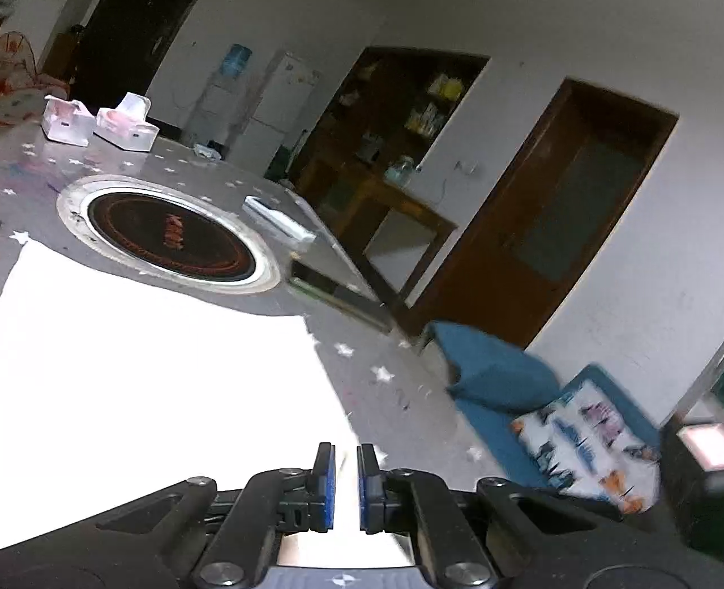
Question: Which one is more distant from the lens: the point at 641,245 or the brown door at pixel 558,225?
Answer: The brown door at pixel 558,225.

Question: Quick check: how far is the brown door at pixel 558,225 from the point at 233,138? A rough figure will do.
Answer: Approx. 3.5 m.

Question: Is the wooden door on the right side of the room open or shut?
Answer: Shut

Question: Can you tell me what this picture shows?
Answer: A tilted view from a gripper over a grey, star-patterned table with a white sheet and a round dark panel on it, in a room with a wooden door, shelves and a blue seat with a patterned cushion.

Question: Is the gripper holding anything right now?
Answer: No, there is nothing held between its jaws.

